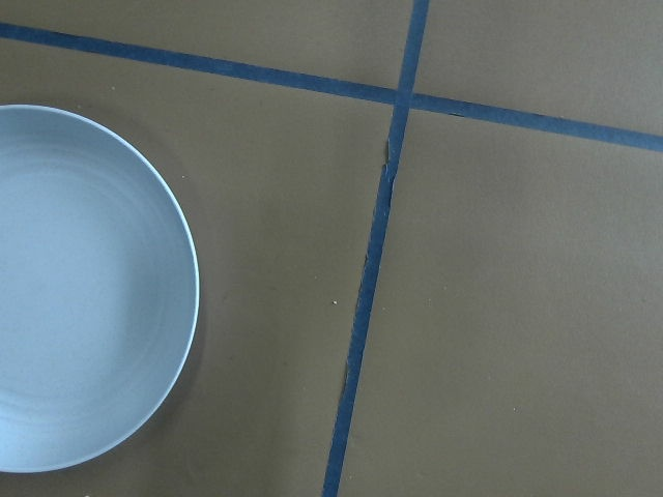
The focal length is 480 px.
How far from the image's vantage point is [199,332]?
0.323m

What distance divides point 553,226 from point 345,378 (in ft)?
0.560

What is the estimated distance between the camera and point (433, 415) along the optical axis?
1.045 ft

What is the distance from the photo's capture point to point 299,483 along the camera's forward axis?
0.321m

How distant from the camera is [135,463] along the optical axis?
323 millimetres

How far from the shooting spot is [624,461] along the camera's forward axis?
316mm

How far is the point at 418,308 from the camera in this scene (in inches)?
12.53

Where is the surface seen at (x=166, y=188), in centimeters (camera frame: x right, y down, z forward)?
(-10.5, -3.7, 30.3)

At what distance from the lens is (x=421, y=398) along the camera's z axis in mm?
319

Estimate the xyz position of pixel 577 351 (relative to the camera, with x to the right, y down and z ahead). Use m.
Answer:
(0.162, 0.069, 0.316)

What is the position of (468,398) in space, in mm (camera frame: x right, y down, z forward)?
(90, 100, 318)

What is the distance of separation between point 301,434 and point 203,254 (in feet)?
0.451

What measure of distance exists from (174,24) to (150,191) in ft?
0.376

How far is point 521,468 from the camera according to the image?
1.042ft

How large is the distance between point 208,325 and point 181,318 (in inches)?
0.88

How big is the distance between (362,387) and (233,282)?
0.365 feet

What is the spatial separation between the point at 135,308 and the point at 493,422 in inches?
9.79

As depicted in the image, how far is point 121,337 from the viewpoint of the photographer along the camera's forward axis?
315 mm
